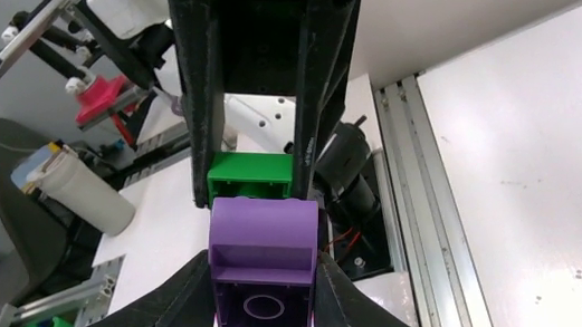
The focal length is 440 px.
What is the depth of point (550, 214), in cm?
44.3
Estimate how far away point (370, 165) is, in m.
0.617
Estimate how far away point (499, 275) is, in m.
0.433
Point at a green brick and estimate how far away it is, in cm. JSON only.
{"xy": [238, 174], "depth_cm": 16.5}
